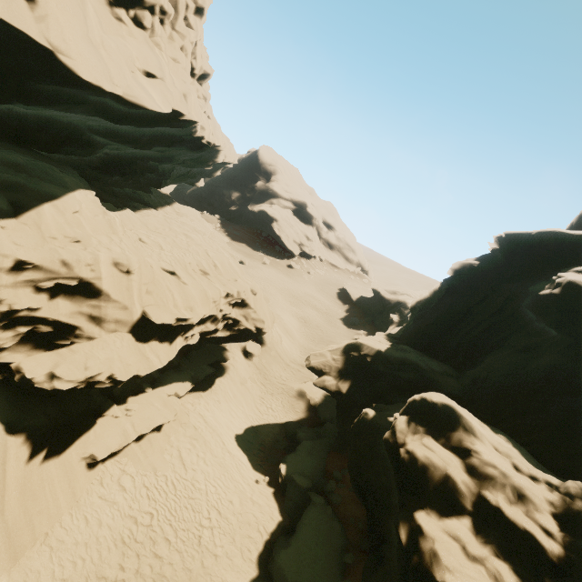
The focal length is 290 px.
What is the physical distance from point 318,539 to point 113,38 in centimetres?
2049

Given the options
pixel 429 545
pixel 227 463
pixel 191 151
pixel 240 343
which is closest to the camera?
pixel 429 545

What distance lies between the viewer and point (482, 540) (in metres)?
7.63

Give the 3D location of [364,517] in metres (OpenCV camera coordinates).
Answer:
(3.37, 10.45, 13.41)

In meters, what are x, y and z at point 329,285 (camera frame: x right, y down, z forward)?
(7.42, -0.96, 55.84)

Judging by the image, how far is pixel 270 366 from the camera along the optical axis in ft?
85.0

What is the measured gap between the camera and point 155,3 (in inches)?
478

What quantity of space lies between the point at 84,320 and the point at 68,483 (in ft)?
19.0

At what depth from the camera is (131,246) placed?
13234mm

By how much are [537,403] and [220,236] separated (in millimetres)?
30029

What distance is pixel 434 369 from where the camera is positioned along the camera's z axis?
16.8 meters

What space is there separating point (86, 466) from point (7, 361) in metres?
4.92

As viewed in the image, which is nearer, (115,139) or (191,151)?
(115,139)

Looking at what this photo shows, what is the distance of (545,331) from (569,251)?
196 inches

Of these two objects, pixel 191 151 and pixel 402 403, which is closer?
pixel 402 403

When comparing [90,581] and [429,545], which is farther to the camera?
[90,581]

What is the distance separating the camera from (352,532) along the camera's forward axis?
42.2 feet

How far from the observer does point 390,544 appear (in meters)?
9.95

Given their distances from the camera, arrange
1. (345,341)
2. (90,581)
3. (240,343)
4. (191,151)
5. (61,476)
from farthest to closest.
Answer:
(345,341), (240,343), (191,151), (61,476), (90,581)

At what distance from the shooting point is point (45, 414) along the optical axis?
9820 mm

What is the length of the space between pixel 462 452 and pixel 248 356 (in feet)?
59.6

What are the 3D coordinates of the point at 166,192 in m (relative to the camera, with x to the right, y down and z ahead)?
(-16.02, -12.74, 37.56)

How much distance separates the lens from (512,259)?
60.7 feet
